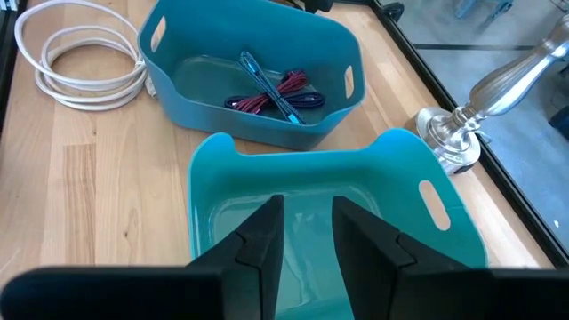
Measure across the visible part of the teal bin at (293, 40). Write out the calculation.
Physical size ≈ 27.1 cm
Opposite edges: (139, 46), (363, 91)
Size in pixels = √((363 − 139)² + (91 − 46)²) = 228 px
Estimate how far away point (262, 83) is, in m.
0.446
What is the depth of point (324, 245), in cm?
36.2
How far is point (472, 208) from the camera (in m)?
0.469
